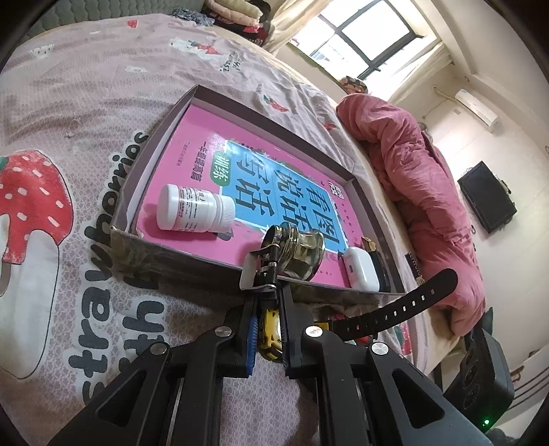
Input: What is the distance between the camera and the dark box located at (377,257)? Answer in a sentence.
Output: From the viewpoint of this photo, the dark box located at (377,257) is 9.7 in away.
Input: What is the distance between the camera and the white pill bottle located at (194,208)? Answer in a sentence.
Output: From the viewpoint of this photo, the white pill bottle located at (194,208) is 4.5 in away.
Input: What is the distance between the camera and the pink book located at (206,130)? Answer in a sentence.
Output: From the viewpoint of this photo, the pink book located at (206,130) is 8.1 in away.
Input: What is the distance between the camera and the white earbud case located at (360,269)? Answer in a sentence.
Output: From the viewpoint of this photo, the white earbud case located at (360,269) is 8.1 in away.
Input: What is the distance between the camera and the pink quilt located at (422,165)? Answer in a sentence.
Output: From the viewpoint of this photo, the pink quilt located at (422,165) is 24.4 in away.
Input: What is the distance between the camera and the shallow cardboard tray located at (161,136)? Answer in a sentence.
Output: From the viewpoint of this photo, the shallow cardboard tray located at (161,136) is 5.5 in away.
